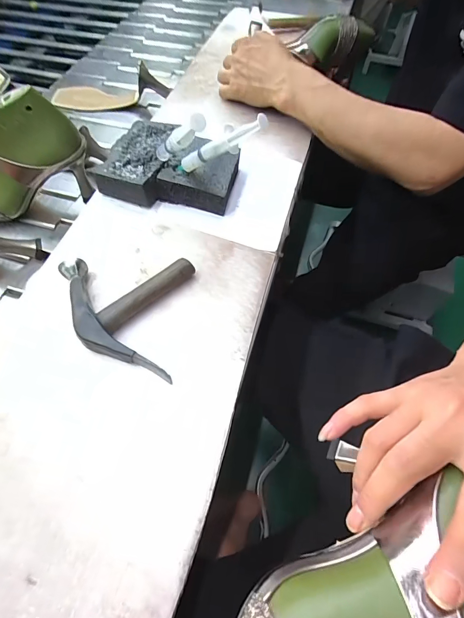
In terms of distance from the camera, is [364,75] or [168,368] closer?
[168,368]

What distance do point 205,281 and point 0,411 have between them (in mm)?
226

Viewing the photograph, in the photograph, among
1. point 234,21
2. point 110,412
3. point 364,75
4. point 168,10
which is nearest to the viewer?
point 110,412

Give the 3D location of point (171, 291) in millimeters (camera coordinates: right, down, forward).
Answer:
(-63, -18, 347)

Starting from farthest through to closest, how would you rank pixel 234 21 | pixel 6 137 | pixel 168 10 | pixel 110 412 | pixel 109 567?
pixel 168 10
pixel 234 21
pixel 6 137
pixel 110 412
pixel 109 567

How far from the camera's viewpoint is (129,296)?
34.0 cm

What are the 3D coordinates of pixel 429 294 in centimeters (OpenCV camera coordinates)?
(58.3, -4.3, 98.5)

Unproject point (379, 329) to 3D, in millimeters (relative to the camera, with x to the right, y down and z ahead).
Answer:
(455, 62, 1031)

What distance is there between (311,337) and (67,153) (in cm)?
41.4

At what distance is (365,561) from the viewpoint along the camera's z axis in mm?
195

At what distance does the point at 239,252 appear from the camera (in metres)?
0.388

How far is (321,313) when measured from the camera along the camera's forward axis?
0.800m

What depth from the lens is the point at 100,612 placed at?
229 mm

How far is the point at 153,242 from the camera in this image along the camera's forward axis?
0.395 meters

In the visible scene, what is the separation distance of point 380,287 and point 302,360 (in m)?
0.349

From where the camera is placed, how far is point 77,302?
12.80 inches

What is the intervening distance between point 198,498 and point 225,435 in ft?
0.171

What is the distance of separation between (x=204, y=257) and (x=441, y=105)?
1.167 feet

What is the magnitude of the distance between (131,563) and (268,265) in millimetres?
297

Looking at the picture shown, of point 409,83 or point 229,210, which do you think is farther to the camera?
point 409,83

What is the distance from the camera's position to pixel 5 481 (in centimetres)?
27.0

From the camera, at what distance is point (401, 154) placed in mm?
438

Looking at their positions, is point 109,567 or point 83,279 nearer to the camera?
point 109,567
